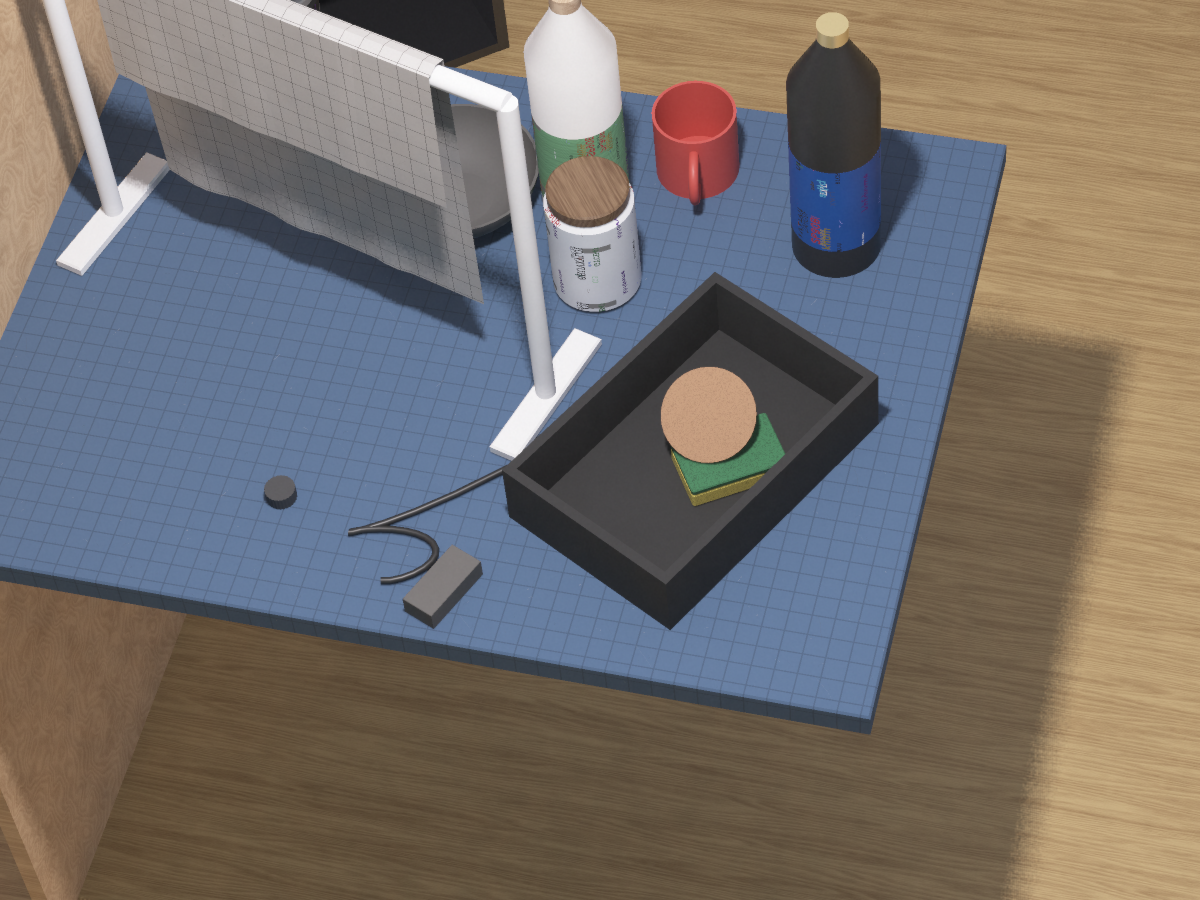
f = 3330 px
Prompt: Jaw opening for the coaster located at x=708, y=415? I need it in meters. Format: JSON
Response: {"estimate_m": 0.09}

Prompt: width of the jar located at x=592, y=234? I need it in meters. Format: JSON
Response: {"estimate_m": 0.08}

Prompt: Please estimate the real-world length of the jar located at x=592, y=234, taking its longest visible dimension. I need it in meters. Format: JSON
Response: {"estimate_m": 0.16}

